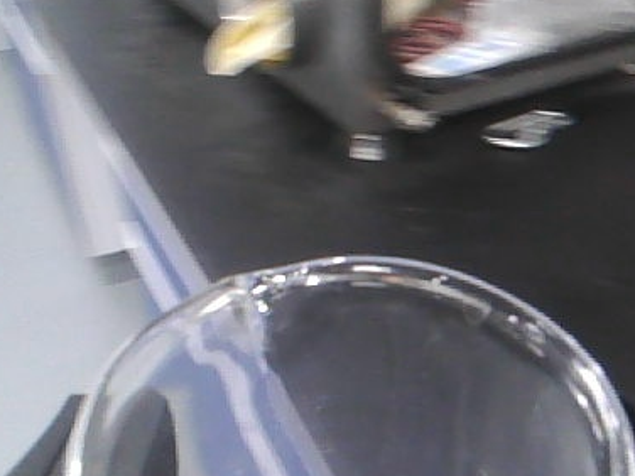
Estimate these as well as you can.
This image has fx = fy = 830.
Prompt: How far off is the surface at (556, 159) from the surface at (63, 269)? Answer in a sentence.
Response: As the crow flies, the surface at (63, 269) to the surface at (556, 159) is 1.49 m.

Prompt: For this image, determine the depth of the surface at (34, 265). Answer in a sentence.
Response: The surface at (34, 265) appears at a camera distance of 2.03 m.

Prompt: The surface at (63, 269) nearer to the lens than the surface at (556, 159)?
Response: no

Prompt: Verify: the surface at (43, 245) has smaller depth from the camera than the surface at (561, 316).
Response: no

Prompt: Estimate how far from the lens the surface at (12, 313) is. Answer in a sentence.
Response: In camera coordinates, the surface at (12, 313) has a depth of 1.88 m.

